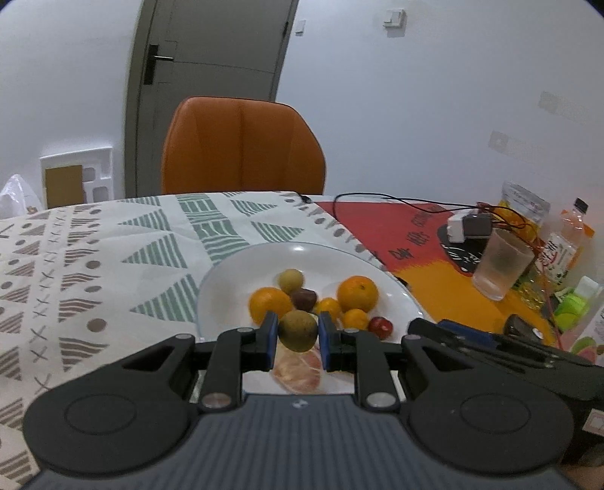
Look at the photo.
[INFO] the white plate at (227, 286) to the smaller orange fruit at (355, 319) dist: 12.1 cm.
[INFO] the large orange at (357, 291) width (real): 4.2 cm.
[INFO] closer to viewer the large orange at (357, 291) vs the frosted cup: The large orange.
